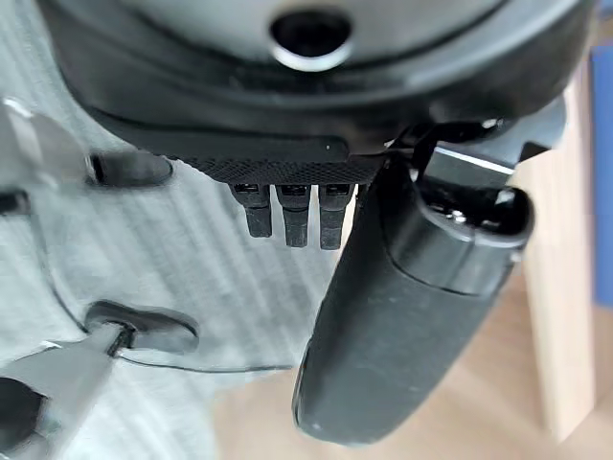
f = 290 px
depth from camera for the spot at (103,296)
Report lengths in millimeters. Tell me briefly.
The estimated depth of the spot at (103,296) from the camera is 539mm.
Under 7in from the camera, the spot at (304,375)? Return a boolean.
True
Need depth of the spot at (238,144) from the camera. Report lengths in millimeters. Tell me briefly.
From the viewpoint of this photo, the spot at (238,144) is 58mm away.
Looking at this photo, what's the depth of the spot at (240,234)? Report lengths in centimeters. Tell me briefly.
From where the picture was taken, the spot at (240,234) is about 60.1cm away.
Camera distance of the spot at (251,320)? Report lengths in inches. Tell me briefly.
The camera is separated from the spot at (251,320) by 25.0in.
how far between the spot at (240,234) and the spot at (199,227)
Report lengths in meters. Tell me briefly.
Measured point to point, the spot at (240,234) and the spot at (199,227) are 0.080m apart.
